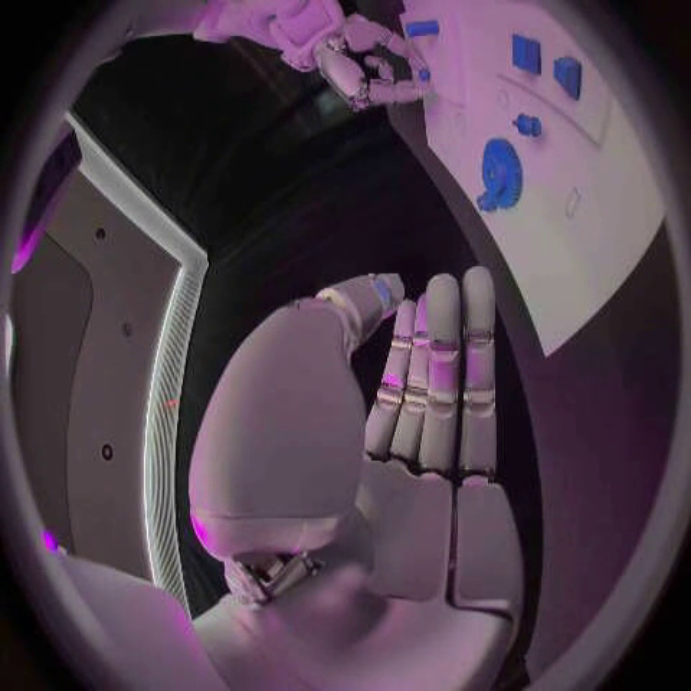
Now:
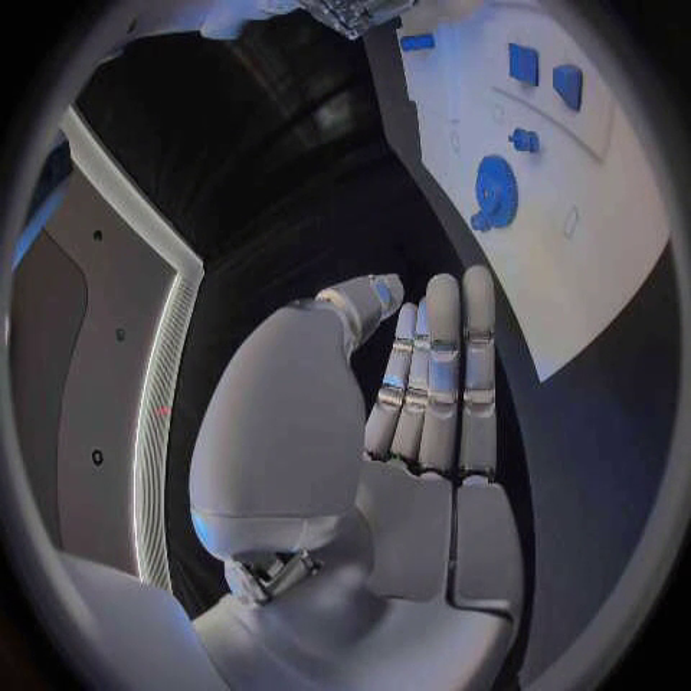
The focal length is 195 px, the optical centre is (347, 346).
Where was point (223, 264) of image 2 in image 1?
[227, 255]
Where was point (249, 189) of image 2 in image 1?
[251, 178]
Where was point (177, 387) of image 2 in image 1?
[185, 380]
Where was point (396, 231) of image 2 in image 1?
[401, 214]
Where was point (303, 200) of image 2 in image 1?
[305, 187]
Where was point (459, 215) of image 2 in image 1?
[466, 196]
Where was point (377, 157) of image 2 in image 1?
[380, 142]
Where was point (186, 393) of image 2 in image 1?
[194, 385]
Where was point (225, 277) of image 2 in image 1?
[229, 267]
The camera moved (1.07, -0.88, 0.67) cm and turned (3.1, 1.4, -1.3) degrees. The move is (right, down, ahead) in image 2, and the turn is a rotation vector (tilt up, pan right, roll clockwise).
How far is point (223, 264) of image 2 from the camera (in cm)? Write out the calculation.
Match in image 1: (227, 255)
Lens distortion: too large to triangulate
Depth ≈ 132.0 cm
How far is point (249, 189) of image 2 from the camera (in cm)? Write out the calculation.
Match in image 1: (251, 178)
Lens distortion: too large to triangulate
Depth ≈ 111.4 cm
